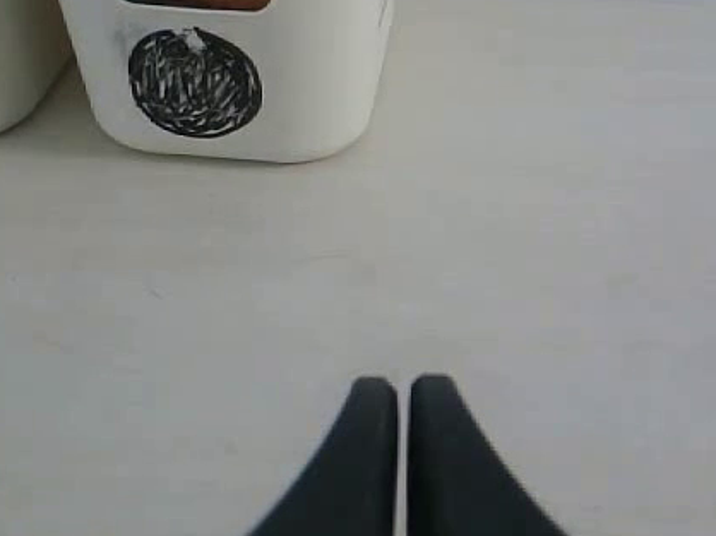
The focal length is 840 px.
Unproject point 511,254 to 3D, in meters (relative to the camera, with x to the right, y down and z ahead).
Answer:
(0.075, -0.007, 0.411)

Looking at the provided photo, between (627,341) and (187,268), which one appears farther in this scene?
(187,268)

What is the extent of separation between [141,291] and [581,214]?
22.2cm

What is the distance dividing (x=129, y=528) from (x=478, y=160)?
0.891 feet

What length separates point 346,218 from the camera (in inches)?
17.11

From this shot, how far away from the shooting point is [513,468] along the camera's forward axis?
0.318 m

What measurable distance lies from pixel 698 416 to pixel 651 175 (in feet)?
0.569

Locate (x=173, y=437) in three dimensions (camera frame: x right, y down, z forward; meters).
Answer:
(-0.069, 0.063, 0.330)

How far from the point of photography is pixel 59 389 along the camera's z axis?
1.147ft

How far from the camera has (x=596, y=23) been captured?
2.034 feet

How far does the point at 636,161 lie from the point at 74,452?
1.079ft

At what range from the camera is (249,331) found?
0.373m

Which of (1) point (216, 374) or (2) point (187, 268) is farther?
(2) point (187, 268)

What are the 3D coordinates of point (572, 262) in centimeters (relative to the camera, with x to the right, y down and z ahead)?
(10.5, -0.2, 40.7)

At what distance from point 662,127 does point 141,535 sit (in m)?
0.372

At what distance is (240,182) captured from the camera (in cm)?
45.9

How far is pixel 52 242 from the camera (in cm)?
42.0

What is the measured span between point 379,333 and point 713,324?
0.150 meters

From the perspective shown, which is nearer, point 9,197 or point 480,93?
point 9,197

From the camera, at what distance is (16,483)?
317 mm

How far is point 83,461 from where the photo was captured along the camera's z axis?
0.324 meters

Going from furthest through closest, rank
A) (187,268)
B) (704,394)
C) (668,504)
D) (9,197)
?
(9,197) → (187,268) → (704,394) → (668,504)

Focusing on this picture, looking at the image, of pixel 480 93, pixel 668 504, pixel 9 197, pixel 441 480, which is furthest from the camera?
pixel 480 93
